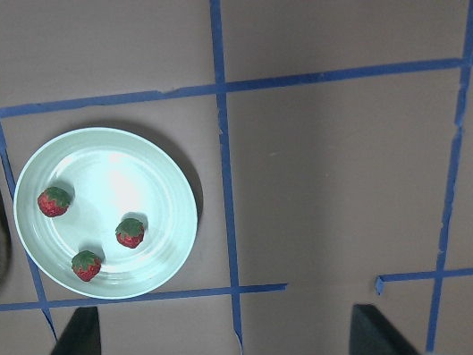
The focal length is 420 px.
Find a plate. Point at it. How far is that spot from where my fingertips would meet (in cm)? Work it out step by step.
Where the fingertips would meet: at (223, 314), depth ≈ 15.9 cm
Plate: at (118, 178), depth ≈ 45.1 cm
Forward = object depth - fingertip depth = 45.1 - 15.9 = 29.2 cm
Right of the fingertips ≈ -9.3 cm
Down from the fingertips ≈ -7.7 cm
Total distance = √(forward² + right² + down²) = √(29.2² + (-9.3)² + (-7.7)²) = 31.6 cm
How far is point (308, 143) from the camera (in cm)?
43.5
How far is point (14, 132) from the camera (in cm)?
44.2
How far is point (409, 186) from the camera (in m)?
0.448
